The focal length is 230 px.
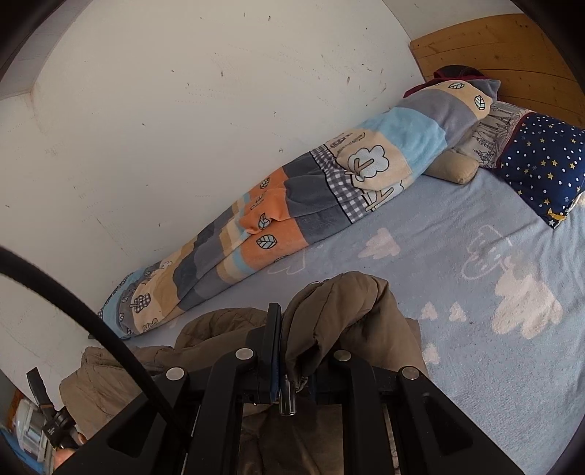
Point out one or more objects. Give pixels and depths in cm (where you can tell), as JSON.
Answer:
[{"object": "jacket", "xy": [340, 307], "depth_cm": 9.7}, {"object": "wooden headboard", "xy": [505, 48]}]

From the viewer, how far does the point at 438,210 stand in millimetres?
402

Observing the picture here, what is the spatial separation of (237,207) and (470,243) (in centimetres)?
81.7

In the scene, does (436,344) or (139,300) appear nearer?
(436,344)

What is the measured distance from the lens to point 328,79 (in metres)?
0.741

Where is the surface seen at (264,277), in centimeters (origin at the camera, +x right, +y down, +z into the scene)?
(-6.1, 7.2, 59.7)

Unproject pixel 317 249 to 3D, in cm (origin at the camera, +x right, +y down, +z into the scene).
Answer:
(7.5, -0.3, 56.0)

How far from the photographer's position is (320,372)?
74 mm

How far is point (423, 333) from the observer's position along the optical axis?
251 millimetres

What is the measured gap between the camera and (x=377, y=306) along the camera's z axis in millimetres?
109

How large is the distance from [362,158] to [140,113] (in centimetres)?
100.9

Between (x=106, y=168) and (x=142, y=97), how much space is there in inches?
16.97

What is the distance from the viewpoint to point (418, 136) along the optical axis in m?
0.394

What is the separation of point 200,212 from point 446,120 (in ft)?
3.453

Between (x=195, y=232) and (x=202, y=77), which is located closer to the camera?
(x=202, y=77)

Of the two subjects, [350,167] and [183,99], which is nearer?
[350,167]

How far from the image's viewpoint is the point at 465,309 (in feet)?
0.752

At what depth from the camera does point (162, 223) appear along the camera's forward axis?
104.1 centimetres
